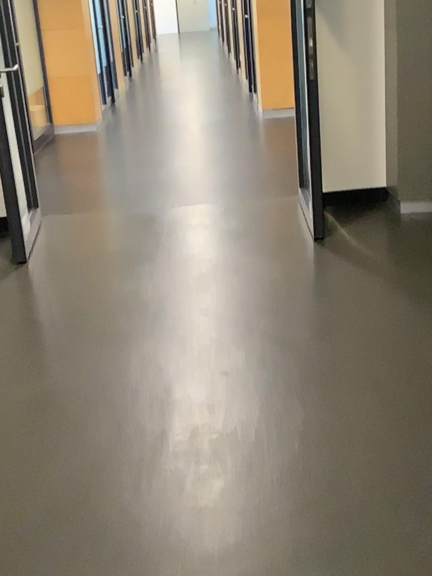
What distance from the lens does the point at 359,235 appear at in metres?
4.53

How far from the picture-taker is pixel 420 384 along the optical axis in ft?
9.56

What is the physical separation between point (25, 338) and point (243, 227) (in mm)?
1667

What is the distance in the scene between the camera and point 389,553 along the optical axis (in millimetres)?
2127

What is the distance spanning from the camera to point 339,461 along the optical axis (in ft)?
8.26

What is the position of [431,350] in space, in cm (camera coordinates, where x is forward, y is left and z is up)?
(316, -83, -24)

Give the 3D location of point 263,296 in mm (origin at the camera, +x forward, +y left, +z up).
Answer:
(3809, -219, -38)

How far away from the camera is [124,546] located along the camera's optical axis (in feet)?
7.33

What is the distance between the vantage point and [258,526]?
2268mm

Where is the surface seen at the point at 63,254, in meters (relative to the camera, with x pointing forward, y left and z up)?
(4.63, 0.86, 0.19)

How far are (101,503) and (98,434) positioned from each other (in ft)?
1.26

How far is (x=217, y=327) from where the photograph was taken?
11.6 ft

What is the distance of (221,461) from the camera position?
2.57 meters

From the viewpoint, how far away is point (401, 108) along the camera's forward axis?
15.4ft
